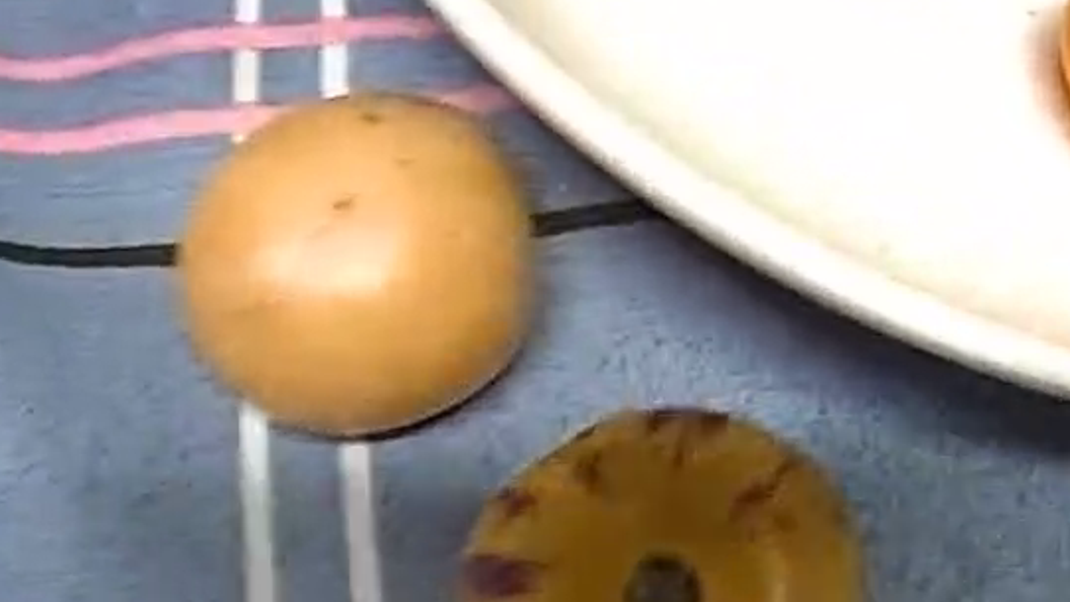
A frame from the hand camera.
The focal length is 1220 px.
Prompt: the tan round fruit near (354,271), width
Tell me briefly.
Response: Best guess: 0.043 m.

Prompt: What's the distance to the tan round fruit near (354,271) from the camera position? Tell me briefly.
Response: Approximately 0.136 m.

Prompt: From where this photo was taken, how far away is the white plate? Answer in a sentence.
Response: I'd say 0.169 m.

